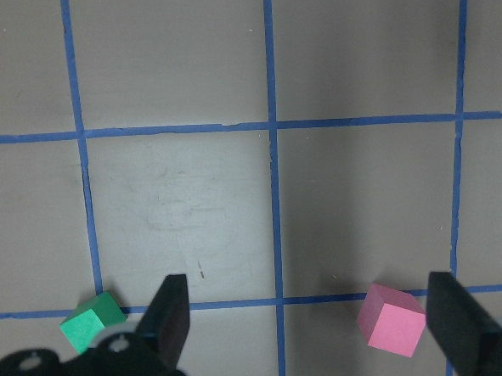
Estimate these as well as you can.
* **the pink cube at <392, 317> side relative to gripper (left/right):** right
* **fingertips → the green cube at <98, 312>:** 436 millimeters
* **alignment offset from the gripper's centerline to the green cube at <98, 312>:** left by 246 millimeters, down by 192 millimeters
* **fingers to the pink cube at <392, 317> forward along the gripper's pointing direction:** 305 millimeters
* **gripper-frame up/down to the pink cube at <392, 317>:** down by 193 millimeters
